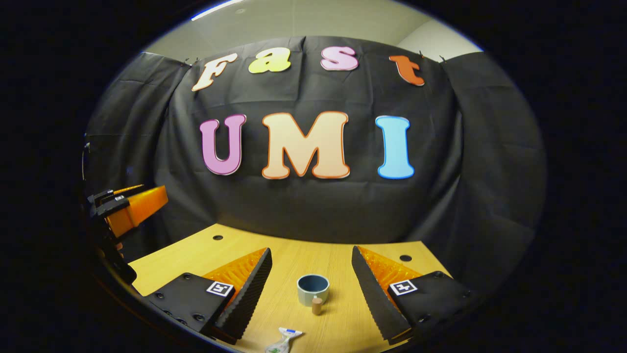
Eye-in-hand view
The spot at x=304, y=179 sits 62.4 centimetres from the camera.
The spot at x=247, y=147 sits 61.3 centimetres from the camera.
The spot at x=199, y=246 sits 47.4 centimetres from the camera.
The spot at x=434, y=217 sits 58.9 centimetres from the camera.
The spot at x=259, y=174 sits 63.4 centimetres from the camera.
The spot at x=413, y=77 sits 56.8 centimetres from the camera.
